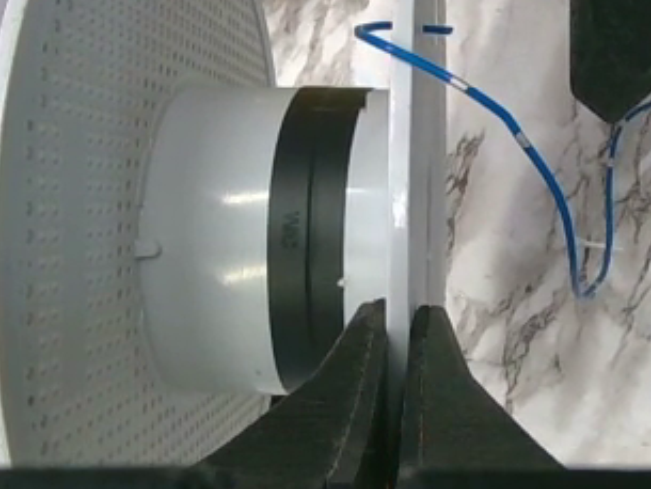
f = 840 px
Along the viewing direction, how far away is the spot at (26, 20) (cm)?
~13.5 centimetres
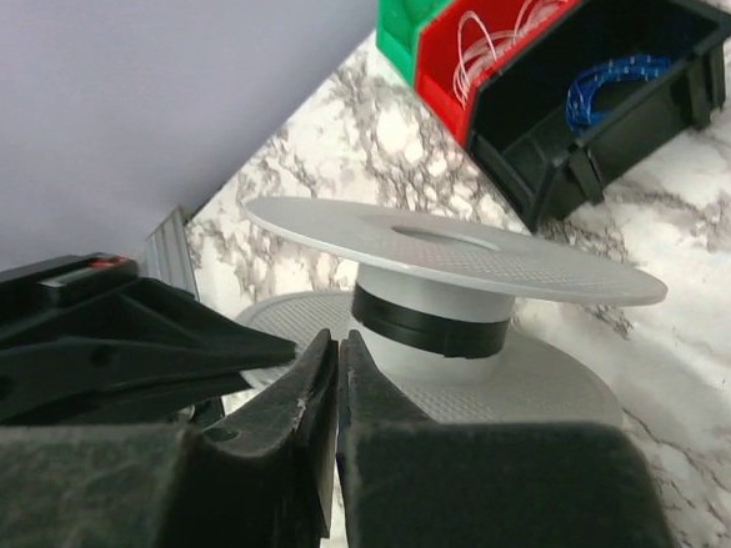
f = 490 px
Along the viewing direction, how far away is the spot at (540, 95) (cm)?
~43.8 centimetres
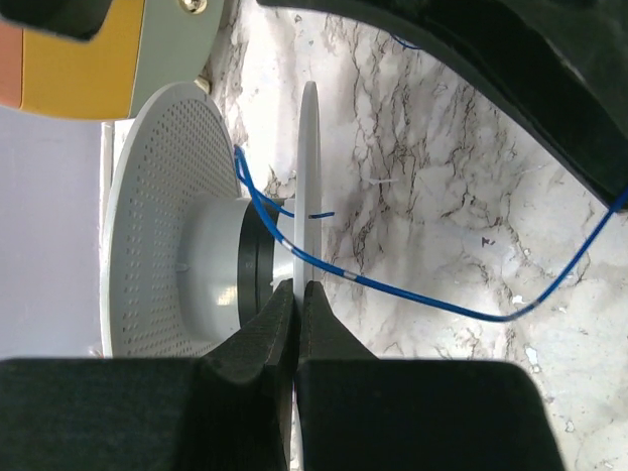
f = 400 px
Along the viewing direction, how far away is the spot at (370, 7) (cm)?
~9.0 centimetres
